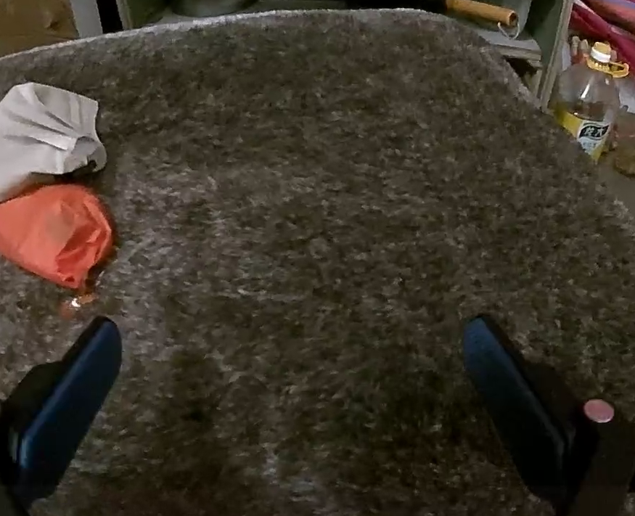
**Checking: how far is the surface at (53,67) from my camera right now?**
27.2 centimetres.

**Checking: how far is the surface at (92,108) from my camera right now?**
23.7 centimetres.

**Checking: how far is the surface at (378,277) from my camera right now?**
17.0 centimetres.

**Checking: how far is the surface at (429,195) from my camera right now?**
19.6 centimetres.

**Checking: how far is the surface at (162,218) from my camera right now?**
18.9 centimetres.

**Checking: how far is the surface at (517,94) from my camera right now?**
25.3 centimetres.

